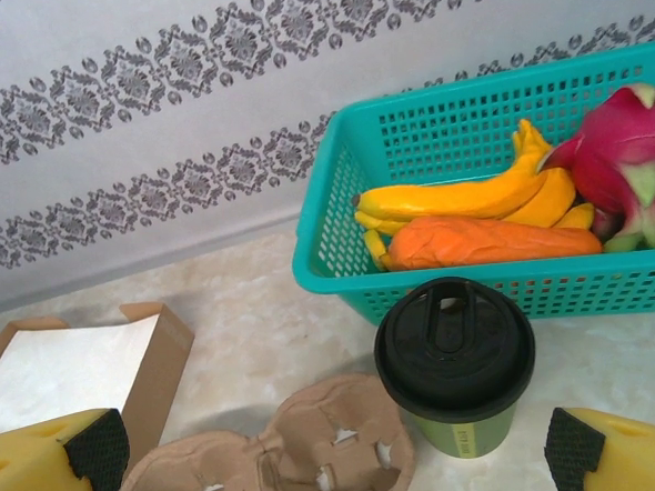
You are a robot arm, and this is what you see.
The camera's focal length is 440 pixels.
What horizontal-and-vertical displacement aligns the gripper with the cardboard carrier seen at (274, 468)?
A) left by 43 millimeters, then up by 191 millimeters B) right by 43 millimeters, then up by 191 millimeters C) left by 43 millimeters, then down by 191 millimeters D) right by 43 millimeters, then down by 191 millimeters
C)
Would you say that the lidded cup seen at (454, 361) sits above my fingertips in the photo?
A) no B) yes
B)
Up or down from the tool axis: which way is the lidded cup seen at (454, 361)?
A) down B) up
A)
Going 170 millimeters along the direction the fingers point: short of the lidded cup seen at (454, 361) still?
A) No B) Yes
A)
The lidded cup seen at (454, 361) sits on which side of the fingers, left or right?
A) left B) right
B)
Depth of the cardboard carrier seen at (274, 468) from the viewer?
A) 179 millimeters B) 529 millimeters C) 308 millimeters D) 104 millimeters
C)
